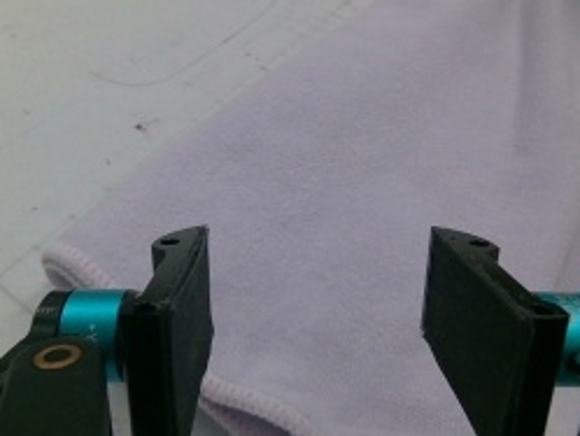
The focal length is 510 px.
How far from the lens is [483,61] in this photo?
0.986 ft

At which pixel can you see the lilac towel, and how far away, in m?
(429, 185), 0.235 m

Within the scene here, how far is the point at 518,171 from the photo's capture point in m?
0.25

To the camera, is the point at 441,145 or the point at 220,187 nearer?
the point at 220,187

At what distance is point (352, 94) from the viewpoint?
0.27 meters

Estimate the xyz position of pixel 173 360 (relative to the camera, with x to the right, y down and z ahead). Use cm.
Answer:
(-1.7, 2.1, 7.2)

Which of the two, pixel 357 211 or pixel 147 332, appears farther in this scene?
pixel 357 211

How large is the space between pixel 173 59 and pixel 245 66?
1.59 inches

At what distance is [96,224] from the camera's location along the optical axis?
0.641 ft

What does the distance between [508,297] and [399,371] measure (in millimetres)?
106

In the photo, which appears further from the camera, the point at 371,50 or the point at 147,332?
the point at 371,50

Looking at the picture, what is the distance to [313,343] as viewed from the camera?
176 mm

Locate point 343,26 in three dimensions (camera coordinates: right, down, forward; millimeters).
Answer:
(32, -116, 316)

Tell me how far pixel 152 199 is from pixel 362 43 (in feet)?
0.53

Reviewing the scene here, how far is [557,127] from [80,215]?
0.23m

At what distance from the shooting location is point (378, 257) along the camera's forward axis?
205 millimetres

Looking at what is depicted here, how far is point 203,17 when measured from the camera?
1.035 ft

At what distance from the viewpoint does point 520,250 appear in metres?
0.21
